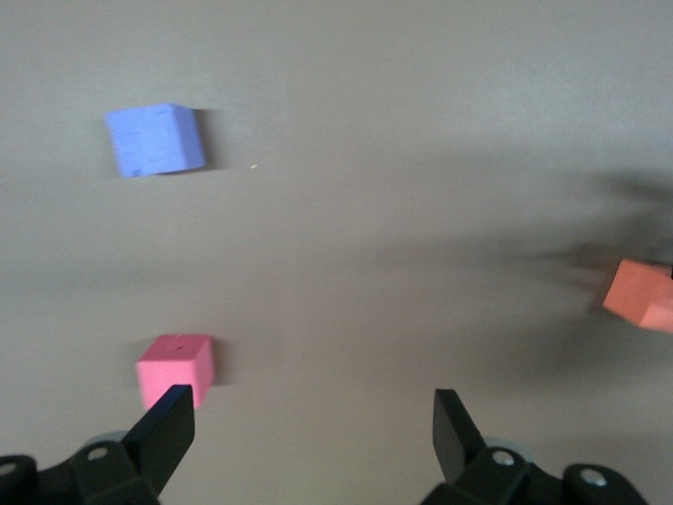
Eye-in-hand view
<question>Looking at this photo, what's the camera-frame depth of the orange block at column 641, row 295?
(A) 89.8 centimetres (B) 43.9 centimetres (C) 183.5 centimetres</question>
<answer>(B) 43.9 centimetres</answer>
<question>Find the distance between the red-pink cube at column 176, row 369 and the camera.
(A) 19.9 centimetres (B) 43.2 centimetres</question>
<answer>(B) 43.2 centimetres</answer>
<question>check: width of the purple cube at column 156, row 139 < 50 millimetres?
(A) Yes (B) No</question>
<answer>(B) No</answer>
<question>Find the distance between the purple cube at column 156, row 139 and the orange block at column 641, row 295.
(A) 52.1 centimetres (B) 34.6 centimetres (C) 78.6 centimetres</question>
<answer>(A) 52.1 centimetres</answer>
